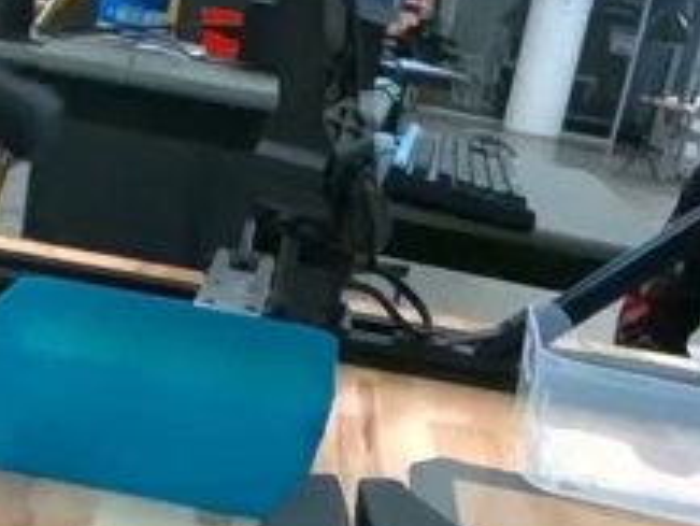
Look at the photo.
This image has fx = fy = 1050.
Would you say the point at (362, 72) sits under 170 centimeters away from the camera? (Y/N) Y.
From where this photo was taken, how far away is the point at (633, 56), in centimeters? 428.6 centimeters.
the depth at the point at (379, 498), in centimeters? 10.1 centimeters.
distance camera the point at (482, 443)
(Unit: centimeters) 72.8 centimeters.
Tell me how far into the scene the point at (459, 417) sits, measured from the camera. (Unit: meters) 0.769 meters.
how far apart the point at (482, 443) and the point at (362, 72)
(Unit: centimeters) 28.2 centimeters.
